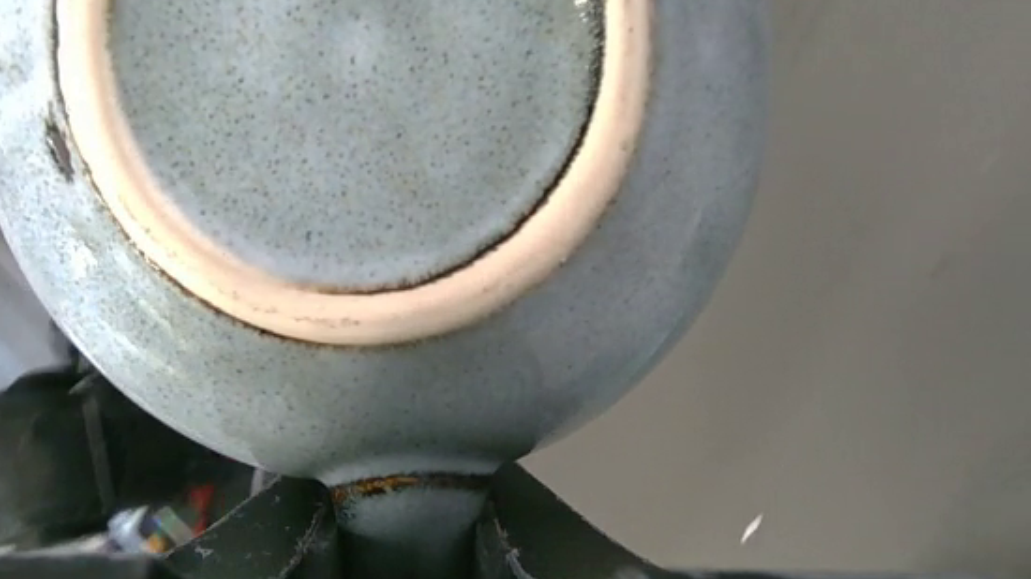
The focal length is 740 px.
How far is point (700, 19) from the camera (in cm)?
8.4
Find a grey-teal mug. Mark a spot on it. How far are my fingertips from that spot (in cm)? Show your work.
Where the fingertips would meet: pixel (412, 419), depth ≈ 14.9 cm
Grey-teal mug: pixel (370, 154), depth ≈ 8.3 cm
Forward = object depth − fingertip depth = 8.3 − 14.9 = -6.6 cm
Right of the fingertips ≈ -0.3 cm
Down from the fingertips ≈ -3.9 cm
Distance = √(forward² + right² + down²) = √((-6.6)² + (-0.3)² + (-3.9)²) = 7.7 cm
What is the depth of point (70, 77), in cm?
8.0
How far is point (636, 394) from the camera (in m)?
0.343
